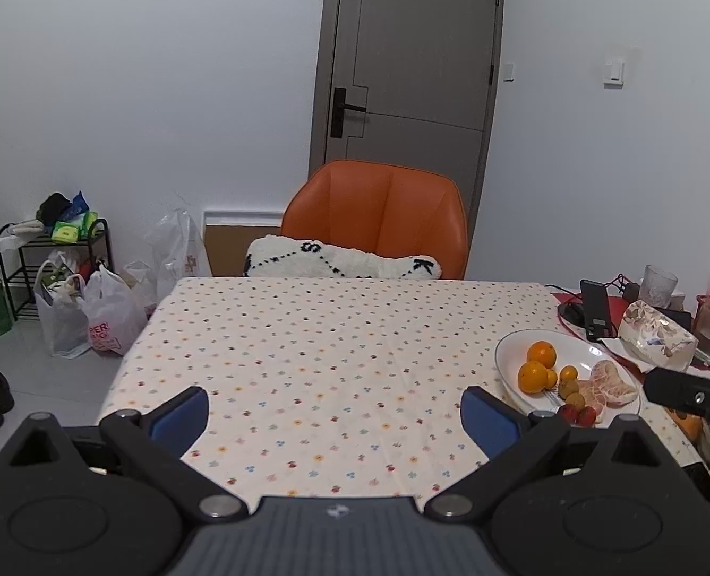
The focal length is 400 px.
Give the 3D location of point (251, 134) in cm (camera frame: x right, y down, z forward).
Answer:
(-45.5, -69.1, 163.9)

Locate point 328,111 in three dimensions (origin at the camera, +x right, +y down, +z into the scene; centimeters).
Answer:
(-11.0, -79.2, 164.5)

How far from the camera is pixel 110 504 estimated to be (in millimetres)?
50

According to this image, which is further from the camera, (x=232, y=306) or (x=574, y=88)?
(x=574, y=88)

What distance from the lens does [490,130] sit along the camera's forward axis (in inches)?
70.67

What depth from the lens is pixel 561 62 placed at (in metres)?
1.207

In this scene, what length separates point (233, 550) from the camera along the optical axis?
0.046 metres

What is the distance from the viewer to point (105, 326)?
1.349 m

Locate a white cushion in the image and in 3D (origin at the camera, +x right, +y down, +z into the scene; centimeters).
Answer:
[341, 261], at (-3.2, -6.3, 92.8)

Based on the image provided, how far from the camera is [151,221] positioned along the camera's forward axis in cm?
170.7

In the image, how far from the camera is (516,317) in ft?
2.050

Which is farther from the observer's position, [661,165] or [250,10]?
[250,10]

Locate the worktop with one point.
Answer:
(330,346)

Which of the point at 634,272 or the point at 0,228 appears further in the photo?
the point at 0,228

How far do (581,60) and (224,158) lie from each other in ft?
5.080

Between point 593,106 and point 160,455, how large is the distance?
1497 mm

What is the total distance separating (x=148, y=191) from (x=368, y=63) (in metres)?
1.171

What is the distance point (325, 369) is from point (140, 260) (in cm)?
160.8

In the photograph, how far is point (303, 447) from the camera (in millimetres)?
340
